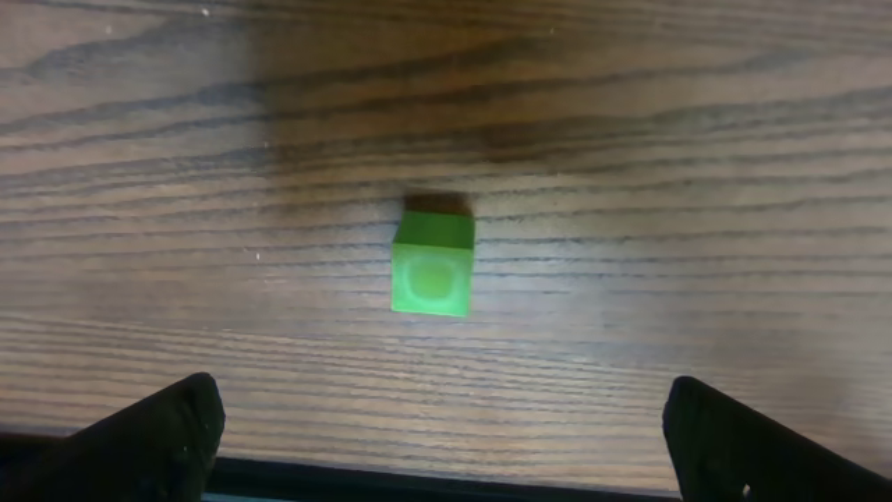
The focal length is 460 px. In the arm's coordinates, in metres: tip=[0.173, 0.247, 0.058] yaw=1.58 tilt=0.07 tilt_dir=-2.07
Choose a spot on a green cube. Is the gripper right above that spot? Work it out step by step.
Green cube: pixel (434, 265)
Going straight down, the gripper lands at: (458, 280)
Offset right in the image ≈ -0.008 m
Offset up in the image ≈ 0.005 m
Image right, in the arm's axes = (cos(yaw), sin(yaw)) = (cos(1.58), sin(1.58)) = (-0.009, 1.000)
Image up, in the arm's axes = (-sin(yaw), cos(yaw)) = (-1.000, -0.009)
Move = offset right × image right + offset up × image up = -0.008 × (-0.009, 1.000) + 0.005 × (-1.000, -0.009) = (-0.005, -0.008) m
New position = tip + move = (0.173, 0.247) + (-0.005, -0.008) = (0.168, 0.239) m
Length of the move = √((-0.005)² + (-0.008)²) = 0.009 m
Lined up (within 0.02 m)? 0.009 < 0.02, so yes
